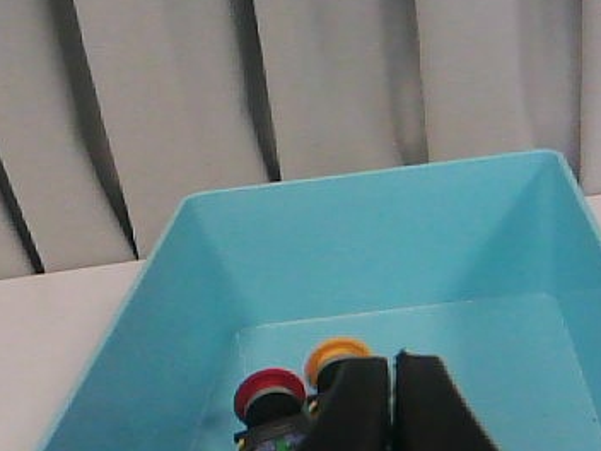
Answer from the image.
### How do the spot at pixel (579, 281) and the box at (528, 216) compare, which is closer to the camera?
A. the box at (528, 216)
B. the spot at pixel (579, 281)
B. the spot at pixel (579, 281)

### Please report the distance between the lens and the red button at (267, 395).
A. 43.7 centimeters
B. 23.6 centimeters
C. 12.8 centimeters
A. 43.7 centimeters

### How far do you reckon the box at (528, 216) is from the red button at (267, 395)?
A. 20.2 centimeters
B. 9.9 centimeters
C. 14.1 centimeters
A. 20.2 centimeters

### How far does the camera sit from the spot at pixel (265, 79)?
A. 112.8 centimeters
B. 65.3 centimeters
B. 65.3 centimeters

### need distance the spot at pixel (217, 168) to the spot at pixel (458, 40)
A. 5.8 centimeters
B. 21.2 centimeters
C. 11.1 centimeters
B. 21.2 centimeters

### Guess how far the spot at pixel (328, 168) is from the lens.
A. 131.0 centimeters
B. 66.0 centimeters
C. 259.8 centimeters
B. 66.0 centimeters

